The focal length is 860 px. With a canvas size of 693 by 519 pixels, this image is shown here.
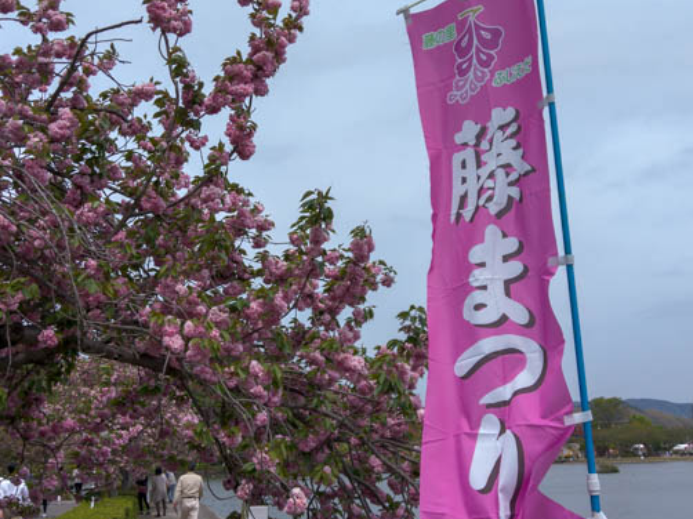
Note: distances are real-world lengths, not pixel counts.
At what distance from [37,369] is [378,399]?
9.96 ft

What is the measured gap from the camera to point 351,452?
6.36 m

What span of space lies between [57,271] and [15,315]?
1.25 ft

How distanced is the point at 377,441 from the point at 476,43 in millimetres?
3300

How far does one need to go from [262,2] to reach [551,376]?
13.7 feet

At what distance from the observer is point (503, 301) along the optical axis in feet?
11.7

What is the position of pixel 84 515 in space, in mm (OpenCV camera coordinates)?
(-4903, 4799, 16218)

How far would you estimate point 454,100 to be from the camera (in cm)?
396

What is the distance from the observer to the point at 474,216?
12.3 ft

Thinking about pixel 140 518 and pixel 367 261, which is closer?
pixel 367 261

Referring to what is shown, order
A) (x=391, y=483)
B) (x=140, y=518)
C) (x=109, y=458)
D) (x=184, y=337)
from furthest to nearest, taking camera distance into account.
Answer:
1. (x=140, y=518)
2. (x=109, y=458)
3. (x=391, y=483)
4. (x=184, y=337)

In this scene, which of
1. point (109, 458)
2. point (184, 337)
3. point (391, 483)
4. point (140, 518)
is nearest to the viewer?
point (184, 337)

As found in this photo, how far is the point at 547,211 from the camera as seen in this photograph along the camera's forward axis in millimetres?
3521

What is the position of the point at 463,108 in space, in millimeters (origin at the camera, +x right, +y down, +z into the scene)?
(529, -686, 3917)

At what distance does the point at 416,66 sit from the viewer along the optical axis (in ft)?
13.7

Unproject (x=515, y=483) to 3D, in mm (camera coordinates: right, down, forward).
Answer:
(657, 871, 3382)

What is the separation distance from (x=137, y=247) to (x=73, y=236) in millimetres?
1121

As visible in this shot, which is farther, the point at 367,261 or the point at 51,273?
the point at 367,261

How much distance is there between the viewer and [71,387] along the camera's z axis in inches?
491

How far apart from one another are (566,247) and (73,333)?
12.0 feet

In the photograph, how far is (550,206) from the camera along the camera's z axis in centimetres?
352

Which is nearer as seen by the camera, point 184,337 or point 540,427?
point 540,427

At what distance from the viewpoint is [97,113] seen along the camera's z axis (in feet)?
21.7
